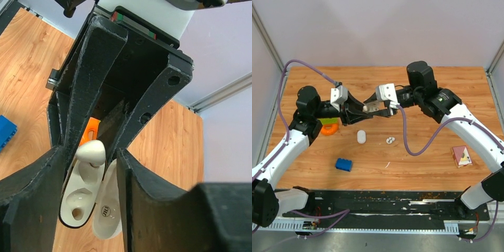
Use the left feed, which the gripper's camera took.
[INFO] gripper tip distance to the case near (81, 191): 2.6 centimetres
